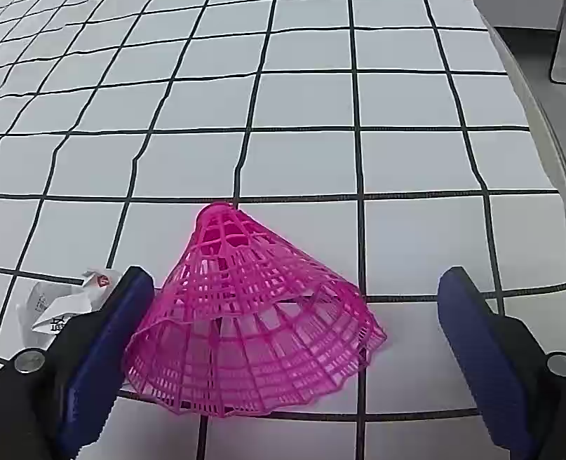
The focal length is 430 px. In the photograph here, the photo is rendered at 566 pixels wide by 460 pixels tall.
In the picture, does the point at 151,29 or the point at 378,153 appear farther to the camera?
the point at 151,29

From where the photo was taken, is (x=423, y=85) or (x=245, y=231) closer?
(x=245, y=231)

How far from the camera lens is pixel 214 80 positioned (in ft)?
0.666

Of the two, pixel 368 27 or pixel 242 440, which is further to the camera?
pixel 368 27

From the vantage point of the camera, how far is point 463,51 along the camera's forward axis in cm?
19.4

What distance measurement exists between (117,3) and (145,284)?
10.02 inches

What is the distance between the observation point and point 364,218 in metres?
0.153

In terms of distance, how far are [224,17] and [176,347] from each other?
19.3 cm

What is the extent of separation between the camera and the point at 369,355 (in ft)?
0.418

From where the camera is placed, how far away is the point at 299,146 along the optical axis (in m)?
0.174

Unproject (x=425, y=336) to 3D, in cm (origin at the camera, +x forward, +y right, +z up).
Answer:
(12.8, 4.4, -3.4)

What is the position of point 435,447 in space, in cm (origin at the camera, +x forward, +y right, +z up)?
(11.0, 4.3, -6.5)

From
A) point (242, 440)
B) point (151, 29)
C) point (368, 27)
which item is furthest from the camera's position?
point (151, 29)

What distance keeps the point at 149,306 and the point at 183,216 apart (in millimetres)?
55

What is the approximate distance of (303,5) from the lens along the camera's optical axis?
0.231m

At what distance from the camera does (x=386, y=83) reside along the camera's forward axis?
188 millimetres

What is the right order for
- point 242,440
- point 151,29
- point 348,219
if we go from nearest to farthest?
point 242,440, point 348,219, point 151,29

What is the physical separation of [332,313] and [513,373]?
0.225ft

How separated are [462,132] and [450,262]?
0.202ft

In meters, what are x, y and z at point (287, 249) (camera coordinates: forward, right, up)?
(0.141, 0.002, -0.006)

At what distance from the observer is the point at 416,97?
18.0cm

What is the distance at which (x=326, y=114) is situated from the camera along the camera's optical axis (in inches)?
7.15

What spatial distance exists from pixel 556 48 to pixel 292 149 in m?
1.362
